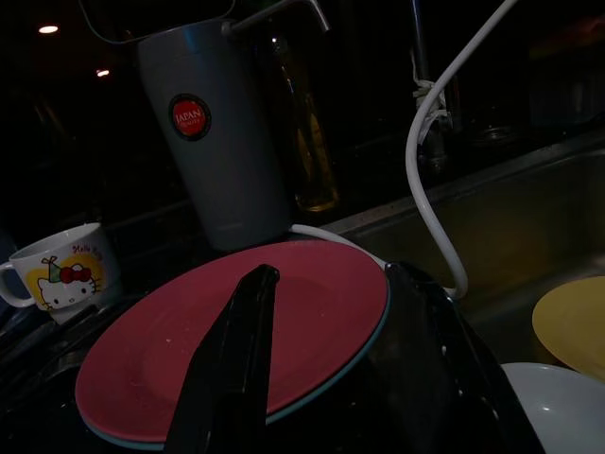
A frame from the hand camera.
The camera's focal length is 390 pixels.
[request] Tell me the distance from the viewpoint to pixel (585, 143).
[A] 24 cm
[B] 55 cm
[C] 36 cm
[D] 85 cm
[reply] [B] 55 cm
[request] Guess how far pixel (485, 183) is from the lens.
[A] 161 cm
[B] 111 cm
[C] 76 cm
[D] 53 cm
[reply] [D] 53 cm
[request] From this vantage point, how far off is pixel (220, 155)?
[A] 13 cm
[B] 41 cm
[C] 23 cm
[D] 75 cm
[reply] [B] 41 cm
